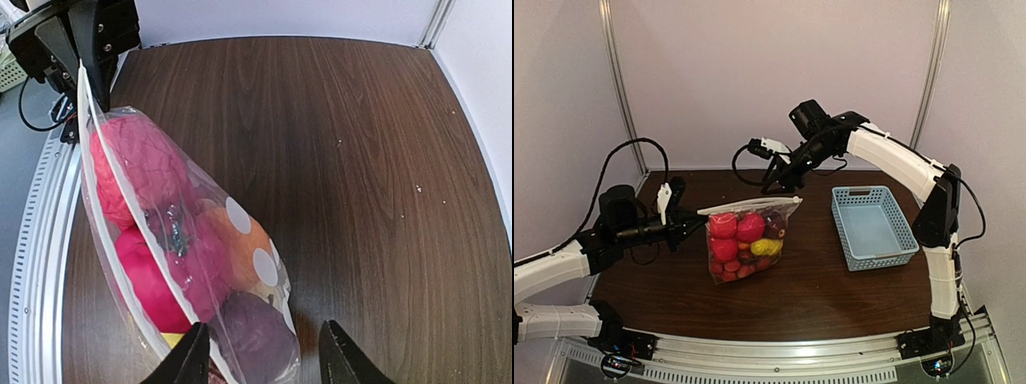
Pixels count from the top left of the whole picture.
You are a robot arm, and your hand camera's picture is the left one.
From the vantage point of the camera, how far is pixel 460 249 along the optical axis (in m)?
0.315

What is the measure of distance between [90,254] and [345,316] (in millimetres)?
350

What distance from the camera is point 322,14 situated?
1.627 feet

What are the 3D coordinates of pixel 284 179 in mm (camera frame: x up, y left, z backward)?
(15, -33, -367)

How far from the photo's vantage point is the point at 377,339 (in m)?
0.276

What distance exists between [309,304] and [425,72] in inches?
20.14

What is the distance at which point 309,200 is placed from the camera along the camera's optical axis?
354 mm

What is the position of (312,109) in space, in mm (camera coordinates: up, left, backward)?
(128, -84, -416)

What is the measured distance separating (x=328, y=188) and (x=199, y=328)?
0.992 feet

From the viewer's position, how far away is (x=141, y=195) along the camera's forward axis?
12.3 cm

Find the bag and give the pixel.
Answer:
(184, 241)

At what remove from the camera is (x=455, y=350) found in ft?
0.846

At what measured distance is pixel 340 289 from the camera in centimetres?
30.5

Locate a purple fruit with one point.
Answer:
(256, 331)

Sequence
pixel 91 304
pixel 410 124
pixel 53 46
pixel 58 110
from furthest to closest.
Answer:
pixel 58 110
pixel 410 124
pixel 91 304
pixel 53 46

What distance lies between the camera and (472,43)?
38.3cm

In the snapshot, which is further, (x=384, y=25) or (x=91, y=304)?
(x=384, y=25)

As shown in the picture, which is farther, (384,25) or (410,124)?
(384,25)

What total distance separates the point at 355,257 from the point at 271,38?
0.447m
